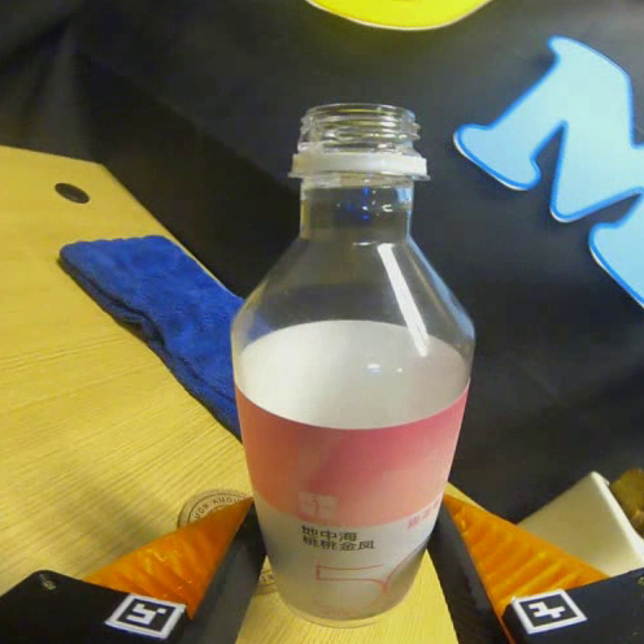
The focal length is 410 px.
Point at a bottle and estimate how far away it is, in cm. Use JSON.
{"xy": [355, 325], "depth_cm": 7.8}
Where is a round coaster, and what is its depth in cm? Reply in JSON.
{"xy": [210, 497], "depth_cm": 24.8}
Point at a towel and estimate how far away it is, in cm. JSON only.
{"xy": [147, 283], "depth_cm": 38.3}
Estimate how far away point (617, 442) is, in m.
0.47
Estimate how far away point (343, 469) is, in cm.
7.8
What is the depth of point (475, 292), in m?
0.49
